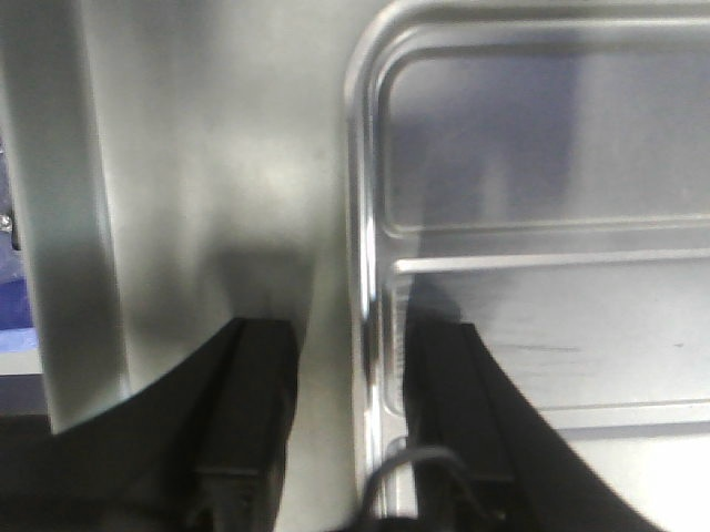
Find the distance between pixel <672, 453> and the camera.
Options: 2.8 inches | 5.4 inches
Answer:
5.4 inches
Give me the range from the camera to pixel <273, 180>.
Options: 41.0 inches | 4.8 inches | 9.8 inches | 20.0 inches
Answer:
4.8 inches
For my depth test, please say which of pixel <443, 367> and pixel <419, 232> is the farther object.
Options: pixel <443, 367> | pixel <419, 232>
Answer:
pixel <419, 232>
Can you estimate how far pixel <672, 453> is from pixel <298, 252>?
Options: 2.6 inches | 4.2 inches
Answer:
4.2 inches
How far off is pixel <612, 109> from pixel <443, 367>?
Options: 2.6 inches | 5.1 inches | 1.3 inches | 0.7 inches
Answer:
2.6 inches
Report the depth value at pixel <298, 252>.
Options: 2.4 inches | 1.1 inches | 4.9 inches | 0.5 inches
Answer:
4.9 inches
How far off is pixel <393, 118> from pixel <419, 232>?
Answer:
1.0 inches
Depth of pixel <612, 109> from the viewer?
Options: 4.5 inches | 2.8 inches
Answer:
4.5 inches
